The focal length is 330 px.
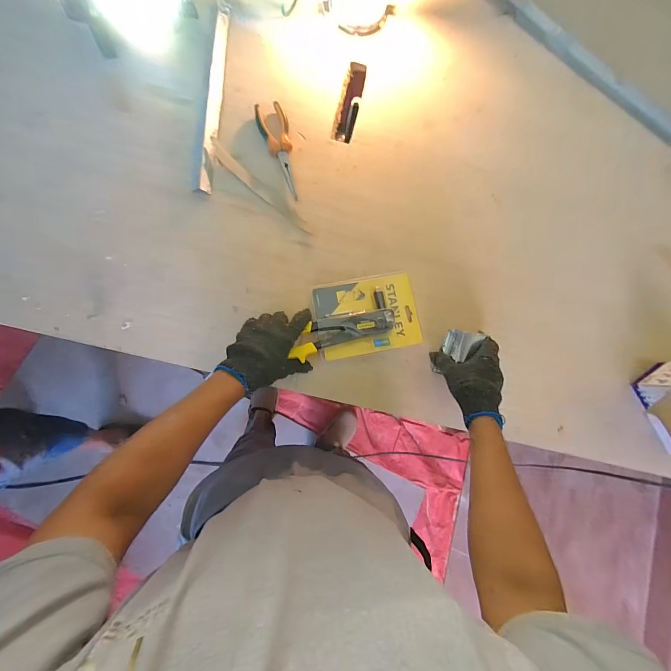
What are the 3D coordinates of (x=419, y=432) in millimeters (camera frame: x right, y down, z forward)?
(347, 399, 1369)

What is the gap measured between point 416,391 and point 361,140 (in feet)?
1.625

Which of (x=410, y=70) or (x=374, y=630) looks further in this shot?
(x=410, y=70)

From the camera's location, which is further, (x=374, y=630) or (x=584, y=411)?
(x=584, y=411)

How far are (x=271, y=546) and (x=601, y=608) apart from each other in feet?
5.537

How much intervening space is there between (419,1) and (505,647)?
99.1cm

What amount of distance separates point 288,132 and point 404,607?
69.3cm

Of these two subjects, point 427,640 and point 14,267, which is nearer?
point 427,640

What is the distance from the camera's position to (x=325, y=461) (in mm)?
594

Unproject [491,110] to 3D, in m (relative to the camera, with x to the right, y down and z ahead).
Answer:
(0.308, -0.444, 0.643)

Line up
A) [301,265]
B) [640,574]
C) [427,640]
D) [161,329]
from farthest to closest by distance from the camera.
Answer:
[640,574]
[301,265]
[161,329]
[427,640]

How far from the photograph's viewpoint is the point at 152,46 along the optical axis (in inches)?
22.58

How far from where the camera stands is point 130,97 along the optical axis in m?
0.585

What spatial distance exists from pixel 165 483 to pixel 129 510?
0.045m

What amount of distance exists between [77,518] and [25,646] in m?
0.105

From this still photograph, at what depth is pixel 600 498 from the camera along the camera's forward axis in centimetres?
133.4

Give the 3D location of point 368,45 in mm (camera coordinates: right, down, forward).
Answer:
(68, -585, 651)

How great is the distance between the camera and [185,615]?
0.635 feet

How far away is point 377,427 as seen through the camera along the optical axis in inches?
51.38

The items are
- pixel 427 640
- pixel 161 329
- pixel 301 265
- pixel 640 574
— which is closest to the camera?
pixel 427 640

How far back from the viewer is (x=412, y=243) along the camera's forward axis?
63.0 cm

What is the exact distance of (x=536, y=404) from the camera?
631 mm

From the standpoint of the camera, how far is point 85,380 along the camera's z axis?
1.197 meters
